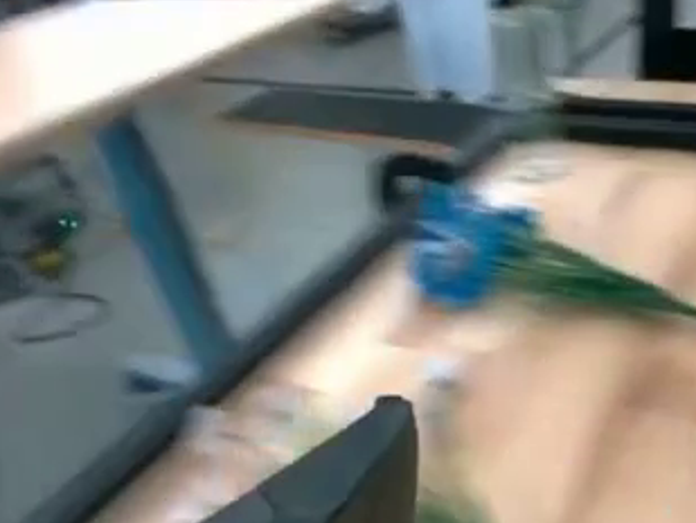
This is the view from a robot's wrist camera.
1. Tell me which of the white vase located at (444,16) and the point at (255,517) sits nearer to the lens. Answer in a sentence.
When the white vase located at (444,16) and the point at (255,517) are compared by distance to the camera, the closer is the point at (255,517).
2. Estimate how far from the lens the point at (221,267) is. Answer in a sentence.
From where the picture was taken, the point at (221,267) is about 7.9 feet away.
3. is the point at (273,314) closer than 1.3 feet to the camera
nope
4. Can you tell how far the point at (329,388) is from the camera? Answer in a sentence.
Looking through the camera, the point at (329,388) is about 1.5 feet away.
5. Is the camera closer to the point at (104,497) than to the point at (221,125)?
yep
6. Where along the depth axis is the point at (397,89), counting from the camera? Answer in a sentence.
The estimated depth of the point at (397,89) from the camera is 11.6 feet.
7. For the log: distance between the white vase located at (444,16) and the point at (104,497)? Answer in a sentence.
A straight line from the white vase located at (444,16) to the point at (104,497) would be 9.6 feet long.
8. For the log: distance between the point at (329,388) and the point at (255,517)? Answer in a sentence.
The distance separating the point at (329,388) and the point at (255,517) is roughly 1.3 feet.
